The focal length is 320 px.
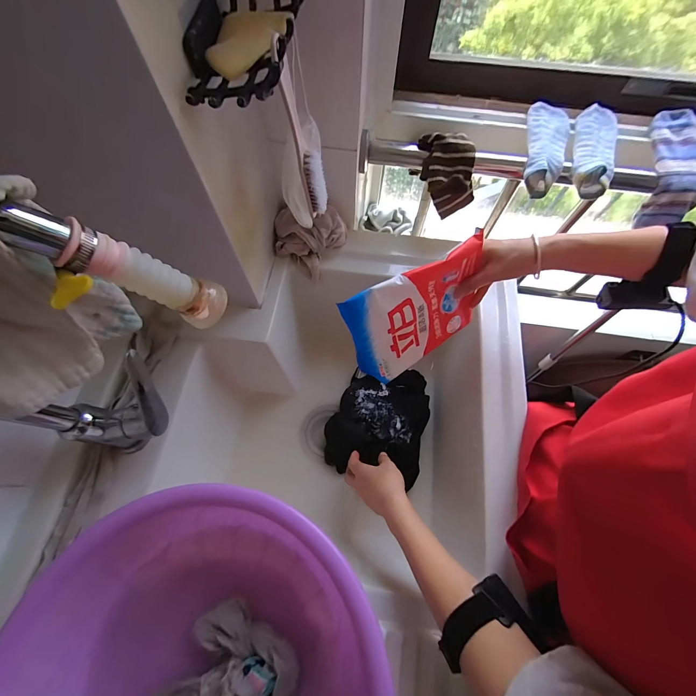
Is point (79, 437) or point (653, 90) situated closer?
point (79, 437)

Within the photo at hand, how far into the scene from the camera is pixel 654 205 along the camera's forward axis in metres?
0.499

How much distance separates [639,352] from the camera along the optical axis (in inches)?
34.51

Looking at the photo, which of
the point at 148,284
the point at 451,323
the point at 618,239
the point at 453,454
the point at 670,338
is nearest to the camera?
the point at 148,284

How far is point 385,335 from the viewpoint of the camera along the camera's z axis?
0.411 meters

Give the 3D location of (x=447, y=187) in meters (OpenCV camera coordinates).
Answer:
(0.155, -0.250, 0.493)

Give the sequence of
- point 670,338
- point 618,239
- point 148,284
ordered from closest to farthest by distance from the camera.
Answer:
point 148,284, point 618,239, point 670,338

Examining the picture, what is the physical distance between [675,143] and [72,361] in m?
0.819

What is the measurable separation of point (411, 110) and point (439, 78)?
0.229 ft

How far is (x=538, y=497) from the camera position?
34.0cm

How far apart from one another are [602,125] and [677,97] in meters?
0.124

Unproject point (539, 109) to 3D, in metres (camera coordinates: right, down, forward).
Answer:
(0.306, -0.379, 0.502)

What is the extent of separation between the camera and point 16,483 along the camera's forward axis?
14.80 inches

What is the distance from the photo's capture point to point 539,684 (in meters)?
0.221

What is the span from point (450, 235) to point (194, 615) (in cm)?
115.9

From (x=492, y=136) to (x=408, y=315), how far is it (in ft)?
1.177

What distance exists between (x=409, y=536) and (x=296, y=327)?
0.392m

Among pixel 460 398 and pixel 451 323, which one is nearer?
pixel 451 323

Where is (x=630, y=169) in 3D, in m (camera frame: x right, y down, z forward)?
(0.439, -0.277, 0.489)

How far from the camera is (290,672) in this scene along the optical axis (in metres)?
0.320

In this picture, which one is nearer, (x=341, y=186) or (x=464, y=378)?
(x=341, y=186)

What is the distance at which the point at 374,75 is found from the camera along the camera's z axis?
46.2 centimetres

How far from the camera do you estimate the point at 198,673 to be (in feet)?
1.075
